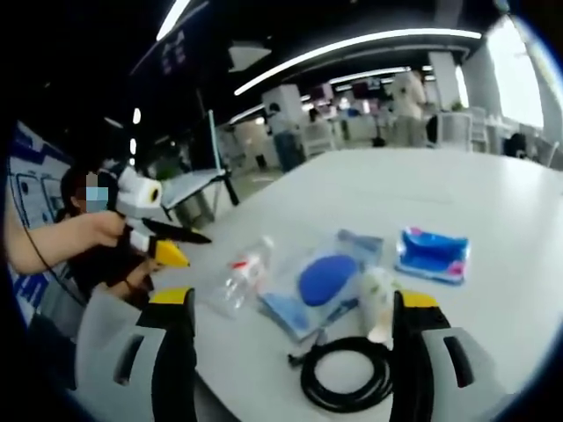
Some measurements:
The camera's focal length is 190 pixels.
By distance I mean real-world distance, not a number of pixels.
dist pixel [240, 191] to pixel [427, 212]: 136.1 in.
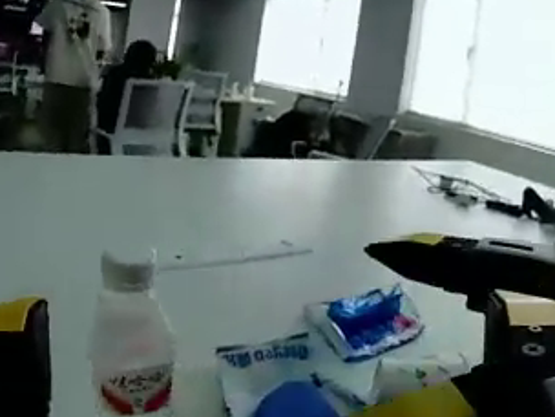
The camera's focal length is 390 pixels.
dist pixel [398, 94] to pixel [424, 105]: 9.1 in.
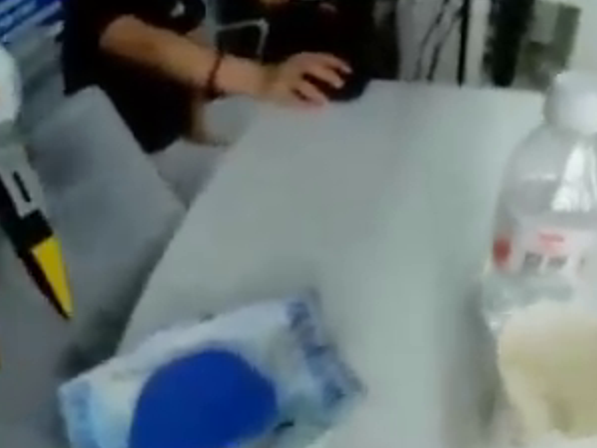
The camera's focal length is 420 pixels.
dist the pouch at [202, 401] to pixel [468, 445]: 6.6 in.
